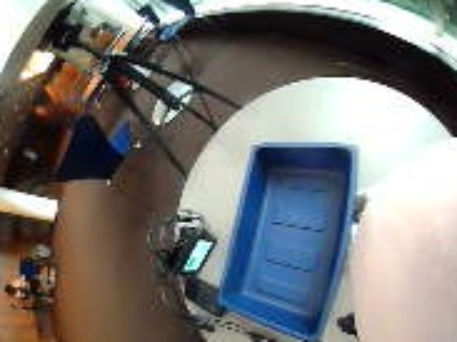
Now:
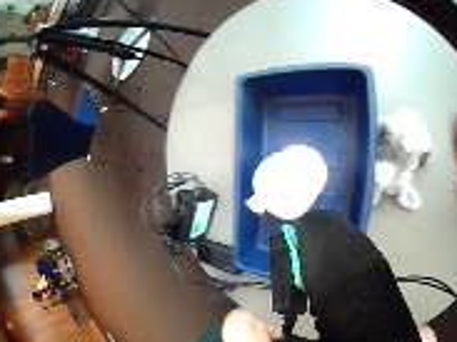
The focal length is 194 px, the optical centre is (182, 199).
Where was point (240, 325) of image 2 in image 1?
out of view
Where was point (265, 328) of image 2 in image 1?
out of view
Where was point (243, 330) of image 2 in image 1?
out of view
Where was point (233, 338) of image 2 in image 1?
out of view
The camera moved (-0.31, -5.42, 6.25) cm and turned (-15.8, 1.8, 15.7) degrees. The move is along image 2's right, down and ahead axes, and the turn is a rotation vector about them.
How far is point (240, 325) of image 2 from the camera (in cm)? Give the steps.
In image 1: out of view, so can't triangulate
Estimated depth ≈ 49.7 cm
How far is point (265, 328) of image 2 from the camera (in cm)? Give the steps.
In image 1: out of view, so can't triangulate
Estimated depth ≈ 49.5 cm
